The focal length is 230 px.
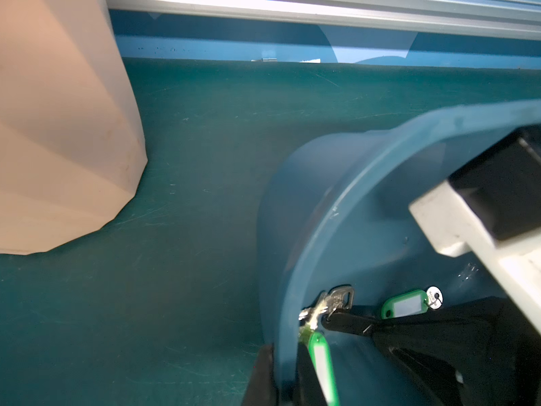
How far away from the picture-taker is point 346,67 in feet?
1.02

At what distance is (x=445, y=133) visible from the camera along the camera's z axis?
6.0 cm

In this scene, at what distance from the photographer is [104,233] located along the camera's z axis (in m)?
0.19

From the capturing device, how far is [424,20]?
0.27 meters

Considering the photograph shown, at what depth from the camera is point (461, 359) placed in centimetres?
10.8

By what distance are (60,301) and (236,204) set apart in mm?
140

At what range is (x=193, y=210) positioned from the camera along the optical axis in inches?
8.03

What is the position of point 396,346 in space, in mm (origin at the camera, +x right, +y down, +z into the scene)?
(82, 87, 138)

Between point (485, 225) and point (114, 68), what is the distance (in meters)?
0.19

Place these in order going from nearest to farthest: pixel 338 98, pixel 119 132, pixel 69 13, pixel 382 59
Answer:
pixel 69 13 < pixel 119 132 < pixel 338 98 < pixel 382 59

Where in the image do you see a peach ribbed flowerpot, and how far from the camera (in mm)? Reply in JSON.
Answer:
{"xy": [43, 140], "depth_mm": 114}

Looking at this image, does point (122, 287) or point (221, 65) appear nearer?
point (122, 287)

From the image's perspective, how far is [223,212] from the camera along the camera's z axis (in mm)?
206

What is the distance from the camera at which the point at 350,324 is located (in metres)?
0.16

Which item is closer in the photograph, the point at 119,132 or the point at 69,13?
the point at 69,13

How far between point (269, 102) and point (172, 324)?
226 mm

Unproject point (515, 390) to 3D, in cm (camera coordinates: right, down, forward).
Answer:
(10.9, 7.8, 9.1)

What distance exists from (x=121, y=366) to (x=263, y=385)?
139 mm
